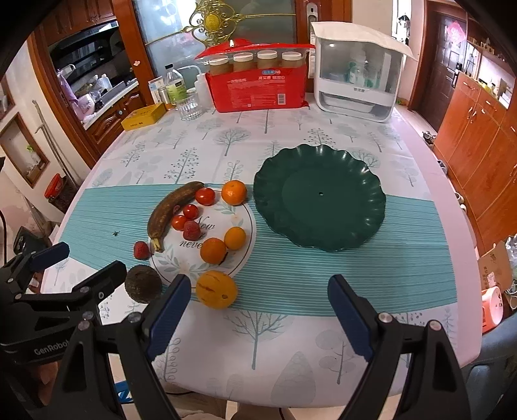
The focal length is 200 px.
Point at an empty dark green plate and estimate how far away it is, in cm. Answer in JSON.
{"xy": [319, 200], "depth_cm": 33.2}
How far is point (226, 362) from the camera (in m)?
0.217
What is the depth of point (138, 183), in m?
0.423
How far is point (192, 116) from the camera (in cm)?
56.3
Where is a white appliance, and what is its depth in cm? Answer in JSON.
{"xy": [354, 77], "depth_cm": 39.2}
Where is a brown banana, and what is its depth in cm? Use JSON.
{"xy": [171, 210], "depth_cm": 33.6}
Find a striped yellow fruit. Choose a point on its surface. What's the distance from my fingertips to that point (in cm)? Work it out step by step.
Where the fingertips would meet: pixel (260, 276), depth ~ 12.9 cm
Striped yellow fruit: pixel (216, 289), depth ~ 22.6 cm
Forward = object depth - fingertip depth = 22.6 - 12.9 = 9.7 cm
Right of the fingertips ~ -5.3 cm
Down from the fingertips ~ 4.6 cm
Total distance = sqrt(forward**2 + right**2 + down**2) = sqrt(9.7**2 + (-5.3)**2 + 4.6**2) = 12.0 cm
